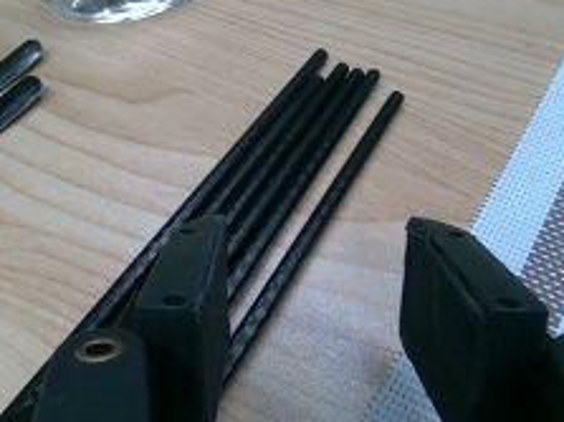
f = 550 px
What's the difference between how far the black chopsticks near (294,157) is and how far pixel (221,218) is from the camera? Reply in plain English.
Answer: Around 0.052m, I think.
What's the difference between how far pixel (112,168) is and how far pixel (289,289) is from the camera? Reply in plain English.
Answer: Around 0.026m, I think.
What's the difference between how far pixel (132,120) is and how far pixel (1,251) is from the camera? Reply in plain English.
Answer: Around 0.029m, I think.
What's the camera's distance to pixel (31,241)? Reply in plain English.
Answer: Depth: 0.138m.
Straight-line distance, pixel (221,218) to the black chopsticks near (294,157)? Reply in plain English.
Answer: approx 0.056m
Could you estimate how far pixel (340,236) is from the camera? Reply in plain English.
Answer: It's roughly 0.136m from the lens.
